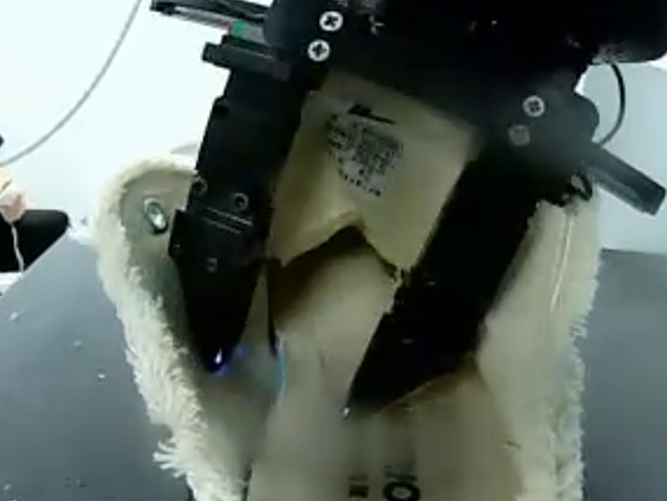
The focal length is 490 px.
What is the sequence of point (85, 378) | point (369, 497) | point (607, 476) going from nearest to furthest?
point (369, 497) → point (607, 476) → point (85, 378)

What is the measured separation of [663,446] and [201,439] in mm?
160

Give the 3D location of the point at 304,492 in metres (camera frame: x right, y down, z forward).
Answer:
(-0.008, 0.056, 0.106)

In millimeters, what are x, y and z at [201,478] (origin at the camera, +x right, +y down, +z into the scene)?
(-25, 41, 82)

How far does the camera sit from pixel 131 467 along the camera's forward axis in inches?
5.57

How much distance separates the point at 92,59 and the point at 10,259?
705mm

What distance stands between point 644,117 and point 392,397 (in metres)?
0.278

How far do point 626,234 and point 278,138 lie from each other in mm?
299

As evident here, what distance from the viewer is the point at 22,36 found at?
135.9 cm

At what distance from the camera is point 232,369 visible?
0.140 meters

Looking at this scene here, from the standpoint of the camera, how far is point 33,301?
9.98 inches

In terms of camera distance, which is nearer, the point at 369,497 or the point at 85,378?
the point at 369,497

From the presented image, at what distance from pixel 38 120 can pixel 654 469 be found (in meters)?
1.875

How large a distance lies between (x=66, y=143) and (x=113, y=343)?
5.322 feet

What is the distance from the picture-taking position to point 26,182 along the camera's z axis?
5.165 ft

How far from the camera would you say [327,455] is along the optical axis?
11.8cm

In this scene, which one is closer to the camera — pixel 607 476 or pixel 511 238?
pixel 511 238

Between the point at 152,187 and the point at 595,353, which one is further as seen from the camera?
the point at 595,353

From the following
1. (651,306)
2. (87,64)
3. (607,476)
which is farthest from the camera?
(87,64)

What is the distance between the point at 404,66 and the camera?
99mm

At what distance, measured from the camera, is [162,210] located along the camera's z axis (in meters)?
0.133

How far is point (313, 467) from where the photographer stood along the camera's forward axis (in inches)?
4.48

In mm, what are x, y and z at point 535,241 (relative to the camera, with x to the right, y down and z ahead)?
(46, -3, 108)
